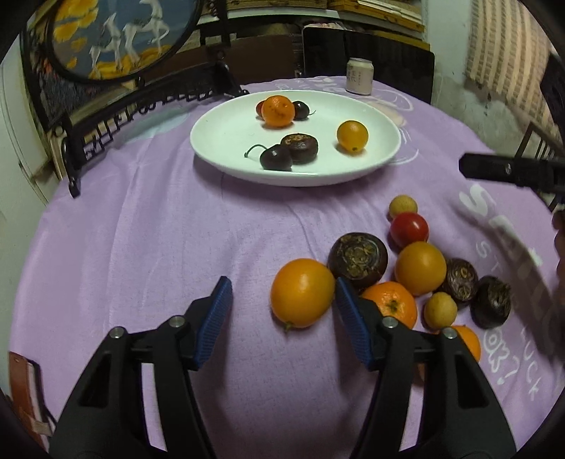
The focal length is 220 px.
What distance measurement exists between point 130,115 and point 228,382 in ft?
1.441

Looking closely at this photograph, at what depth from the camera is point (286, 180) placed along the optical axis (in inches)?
6.66

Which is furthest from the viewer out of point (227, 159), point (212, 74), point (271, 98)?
point (212, 74)

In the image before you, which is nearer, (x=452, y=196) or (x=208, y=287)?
(x=208, y=287)

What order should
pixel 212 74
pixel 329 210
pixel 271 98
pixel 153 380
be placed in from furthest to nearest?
pixel 212 74 → pixel 271 98 → pixel 329 210 → pixel 153 380

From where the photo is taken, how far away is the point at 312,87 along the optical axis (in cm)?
45.4

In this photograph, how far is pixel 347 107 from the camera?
0.973ft

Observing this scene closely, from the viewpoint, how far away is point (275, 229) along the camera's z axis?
0.170m

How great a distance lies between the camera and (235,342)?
0.115 meters

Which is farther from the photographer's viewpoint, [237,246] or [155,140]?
[155,140]

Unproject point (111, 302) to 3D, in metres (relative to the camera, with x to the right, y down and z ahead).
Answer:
(-0.138, 0.064, 0.127)

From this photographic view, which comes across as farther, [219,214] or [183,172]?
[183,172]

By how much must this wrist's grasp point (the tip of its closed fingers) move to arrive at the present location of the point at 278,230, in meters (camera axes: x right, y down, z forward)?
(-0.003, -0.029, 0.039)

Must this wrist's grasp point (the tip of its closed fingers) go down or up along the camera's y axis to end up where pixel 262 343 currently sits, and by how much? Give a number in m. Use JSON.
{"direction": "down", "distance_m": 0.036}

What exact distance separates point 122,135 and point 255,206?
0.409 meters

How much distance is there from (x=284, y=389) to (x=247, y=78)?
3.850 feet

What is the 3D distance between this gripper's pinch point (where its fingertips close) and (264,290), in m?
0.016

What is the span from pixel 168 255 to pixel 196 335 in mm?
106

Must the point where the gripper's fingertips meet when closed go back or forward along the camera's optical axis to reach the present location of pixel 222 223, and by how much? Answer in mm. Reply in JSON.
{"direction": "forward", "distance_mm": 46}

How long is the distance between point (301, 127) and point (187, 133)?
186 mm

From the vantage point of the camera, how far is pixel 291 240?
16.3cm

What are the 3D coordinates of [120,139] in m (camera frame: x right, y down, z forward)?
(-0.346, -0.180, 0.342)

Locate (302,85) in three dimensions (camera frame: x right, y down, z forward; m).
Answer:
(0.051, -0.344, 0.464)

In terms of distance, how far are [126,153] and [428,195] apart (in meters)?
0.447

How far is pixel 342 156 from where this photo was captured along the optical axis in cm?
22.7

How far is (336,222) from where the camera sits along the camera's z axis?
0.173 m

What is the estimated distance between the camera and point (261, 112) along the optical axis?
0.946 feet
